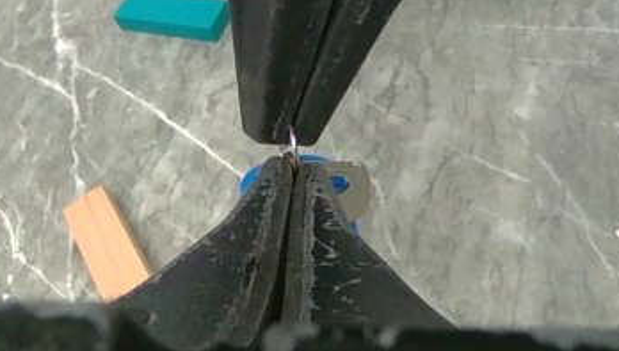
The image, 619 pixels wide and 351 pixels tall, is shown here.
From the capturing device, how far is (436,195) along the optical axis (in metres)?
0.370

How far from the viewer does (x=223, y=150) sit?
421 millimetres

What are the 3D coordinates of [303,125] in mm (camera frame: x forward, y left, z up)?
(141, 1, 9)

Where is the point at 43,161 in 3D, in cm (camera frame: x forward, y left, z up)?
(45.4, 15.5, 0.9)

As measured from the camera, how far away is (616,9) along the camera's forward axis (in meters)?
0.399

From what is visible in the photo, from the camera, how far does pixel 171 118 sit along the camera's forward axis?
1.460 ft

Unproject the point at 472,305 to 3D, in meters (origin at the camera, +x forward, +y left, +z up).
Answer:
(0.337, -0.070, -0.055)

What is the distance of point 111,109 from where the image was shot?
1.516 feet

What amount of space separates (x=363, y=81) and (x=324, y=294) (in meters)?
0.342

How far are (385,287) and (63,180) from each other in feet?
1.257

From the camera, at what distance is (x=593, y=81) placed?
0.379 m

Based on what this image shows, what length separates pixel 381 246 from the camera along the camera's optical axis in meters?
0.364

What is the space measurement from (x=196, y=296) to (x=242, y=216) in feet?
0.095

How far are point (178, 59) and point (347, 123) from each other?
0.126 m

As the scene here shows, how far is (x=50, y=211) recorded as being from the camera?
43.2 cm

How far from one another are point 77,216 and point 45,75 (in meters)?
0.134

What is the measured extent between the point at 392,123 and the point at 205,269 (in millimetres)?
312

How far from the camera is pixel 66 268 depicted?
16.06 inches
